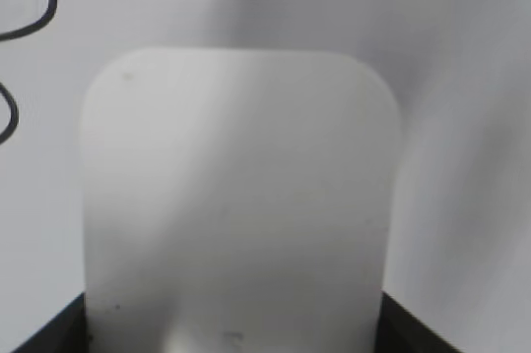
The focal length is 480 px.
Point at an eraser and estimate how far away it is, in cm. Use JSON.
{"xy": [235, 256], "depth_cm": 9.6}
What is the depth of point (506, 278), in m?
0.22
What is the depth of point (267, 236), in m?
0.10
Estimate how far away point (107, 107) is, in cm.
9.2
